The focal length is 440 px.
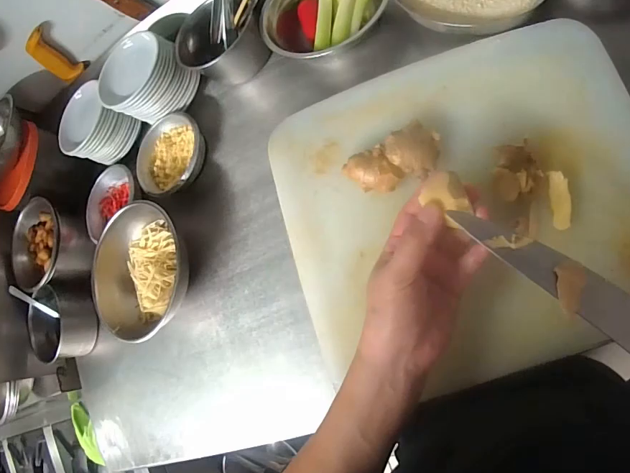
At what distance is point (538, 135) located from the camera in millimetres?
392

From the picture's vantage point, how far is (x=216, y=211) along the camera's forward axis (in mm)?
573

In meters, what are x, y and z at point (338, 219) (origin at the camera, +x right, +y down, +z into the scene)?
(0.025, -0.017, 0.462)

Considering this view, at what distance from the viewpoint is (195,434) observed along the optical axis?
1.780 ft

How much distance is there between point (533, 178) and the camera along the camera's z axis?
1.257 ft

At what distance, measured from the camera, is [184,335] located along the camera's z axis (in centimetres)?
56.8

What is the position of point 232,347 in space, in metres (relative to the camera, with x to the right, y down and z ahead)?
(-0.106, 0.131, 0.532)

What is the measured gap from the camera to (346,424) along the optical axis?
1.100ft

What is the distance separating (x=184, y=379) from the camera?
21.96 inches

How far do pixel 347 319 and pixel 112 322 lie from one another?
1.120 feet

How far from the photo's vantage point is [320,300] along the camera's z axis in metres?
0.461

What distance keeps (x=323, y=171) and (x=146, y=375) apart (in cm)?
38.5

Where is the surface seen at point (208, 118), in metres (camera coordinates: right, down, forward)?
(-0.157, -0.167, 0.607)

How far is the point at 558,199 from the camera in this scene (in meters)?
0.362
